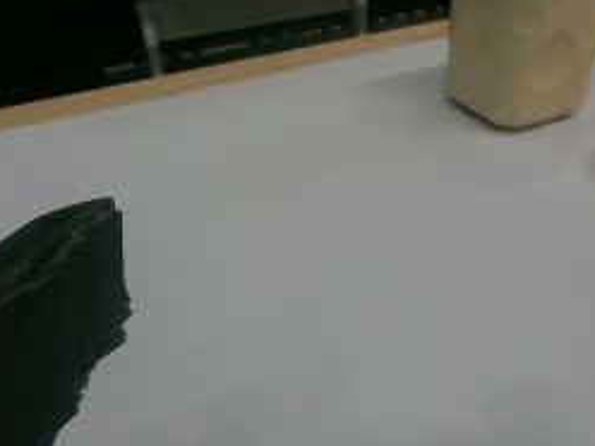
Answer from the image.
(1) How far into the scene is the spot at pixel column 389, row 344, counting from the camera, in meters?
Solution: About 0.217 meters.
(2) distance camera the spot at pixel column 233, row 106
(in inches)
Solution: The spot at pixel column 233, row 106 sits about 16.0 inches away.
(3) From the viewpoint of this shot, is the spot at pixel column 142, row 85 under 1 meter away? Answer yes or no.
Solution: yes
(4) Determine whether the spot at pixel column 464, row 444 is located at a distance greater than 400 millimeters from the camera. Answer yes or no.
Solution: no
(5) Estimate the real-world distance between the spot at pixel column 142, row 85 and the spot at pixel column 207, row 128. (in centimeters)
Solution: They're about 15.7 centimeters apart.
